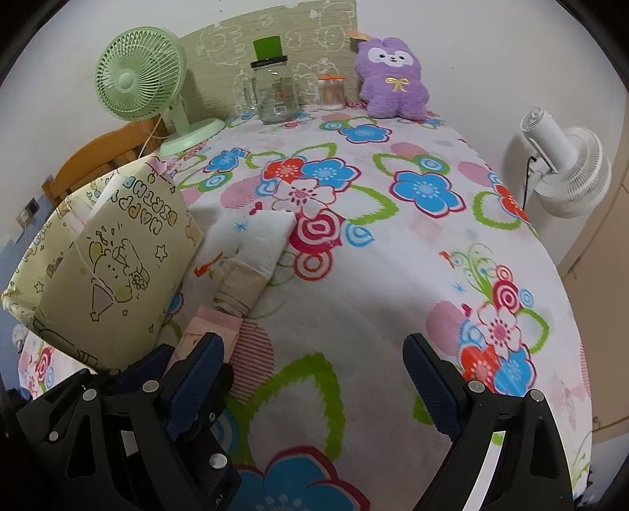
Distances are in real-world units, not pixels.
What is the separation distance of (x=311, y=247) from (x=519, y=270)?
0.597 ft

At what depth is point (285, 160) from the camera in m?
0.30

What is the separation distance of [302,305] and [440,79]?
0.62 metres

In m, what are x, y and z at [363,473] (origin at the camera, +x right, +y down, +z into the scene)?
(0.027, 0.107, 0.091)

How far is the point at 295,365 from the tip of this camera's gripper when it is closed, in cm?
2.4

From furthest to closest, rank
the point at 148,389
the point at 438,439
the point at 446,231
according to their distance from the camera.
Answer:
the point at 446,231
the point at 438,439
the point at 148,389

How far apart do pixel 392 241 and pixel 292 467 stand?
0.17 meters

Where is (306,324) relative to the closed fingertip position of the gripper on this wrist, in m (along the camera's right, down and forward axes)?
(-0.005, -0.002, 0.022)

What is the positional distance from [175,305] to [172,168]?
32.5 centimetres

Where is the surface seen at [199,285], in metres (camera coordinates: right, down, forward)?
(-0.093, 0.013, 0.184)

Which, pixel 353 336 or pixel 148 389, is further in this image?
pixel 353 336

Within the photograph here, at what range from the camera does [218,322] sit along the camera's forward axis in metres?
0.15

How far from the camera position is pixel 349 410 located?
0.378 feet

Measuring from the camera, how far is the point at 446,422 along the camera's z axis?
0.209ft

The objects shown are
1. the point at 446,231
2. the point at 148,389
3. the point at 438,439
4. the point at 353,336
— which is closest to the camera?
the point at 148,389

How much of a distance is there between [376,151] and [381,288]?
0.704 feet

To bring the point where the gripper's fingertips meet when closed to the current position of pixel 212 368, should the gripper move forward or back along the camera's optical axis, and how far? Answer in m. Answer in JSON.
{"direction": "back", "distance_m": 0.031}

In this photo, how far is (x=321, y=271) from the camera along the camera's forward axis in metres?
0.18

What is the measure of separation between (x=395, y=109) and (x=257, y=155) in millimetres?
271

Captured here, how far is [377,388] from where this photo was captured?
0.12 m

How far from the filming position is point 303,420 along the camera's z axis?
11.4 cm

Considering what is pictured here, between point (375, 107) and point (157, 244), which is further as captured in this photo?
point (375, 107)

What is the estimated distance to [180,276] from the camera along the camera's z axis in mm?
180

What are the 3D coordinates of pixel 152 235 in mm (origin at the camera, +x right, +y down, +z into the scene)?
(-114, -24, 145)

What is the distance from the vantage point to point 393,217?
0.20m

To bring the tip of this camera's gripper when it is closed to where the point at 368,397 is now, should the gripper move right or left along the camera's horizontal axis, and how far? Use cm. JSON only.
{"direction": "right", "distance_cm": 3.0}

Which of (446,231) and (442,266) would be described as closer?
(442,266)
